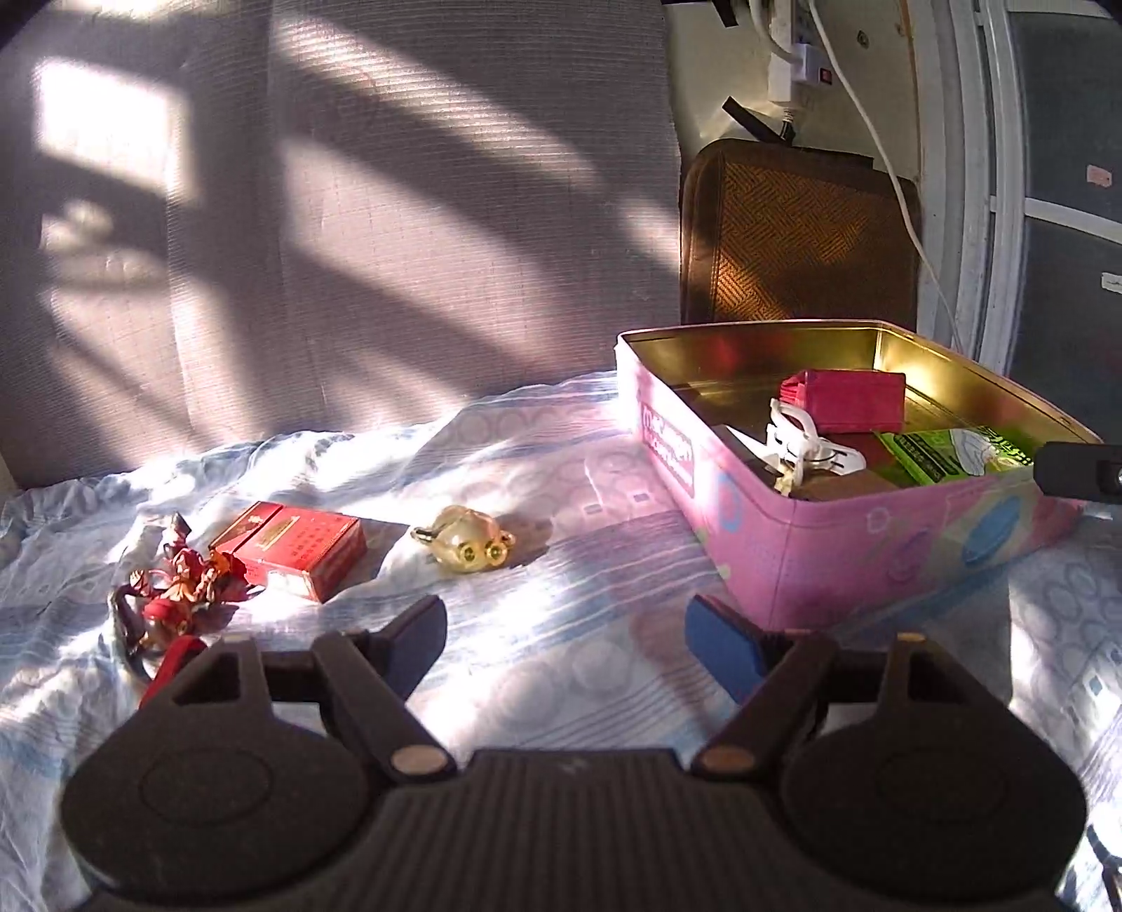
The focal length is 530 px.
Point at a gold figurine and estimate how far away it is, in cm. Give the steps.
Position in the image: (465, 539)
Edge pixels: (442, 563), (486, 514)
Apparent span = √((486 - 442)² + (563 - 514)²) = 66 px
Physical span ≈ 3.5 cm
Distance from the camera = focal length × physical span / apparent span = 530 × 3.5 / 66 = 28.1 cm
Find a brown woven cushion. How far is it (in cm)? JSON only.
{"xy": [785, 232], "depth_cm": 45.1}
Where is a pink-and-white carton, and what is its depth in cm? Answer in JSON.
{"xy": [796, 562], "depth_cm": 20.1}
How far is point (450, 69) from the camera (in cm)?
31.9
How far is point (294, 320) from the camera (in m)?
0.387
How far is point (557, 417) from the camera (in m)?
0.441
